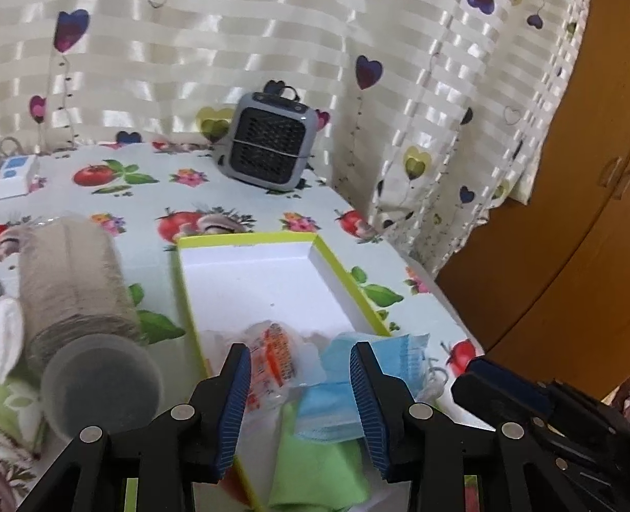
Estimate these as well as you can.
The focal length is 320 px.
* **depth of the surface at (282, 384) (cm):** 18.8
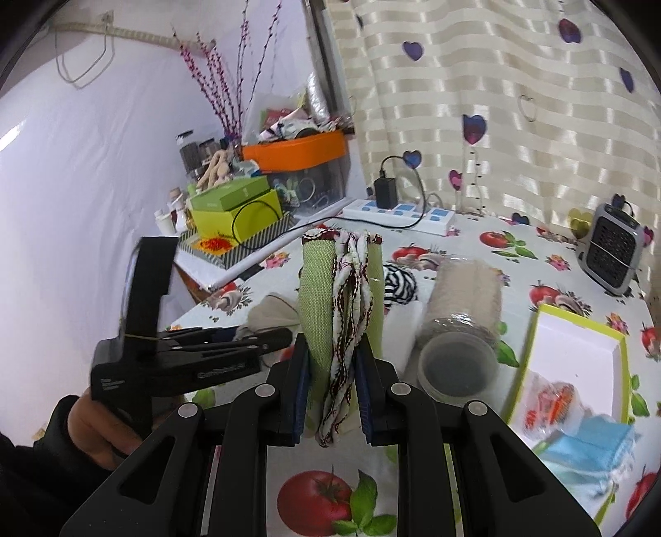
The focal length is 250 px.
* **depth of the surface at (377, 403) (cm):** 7.2
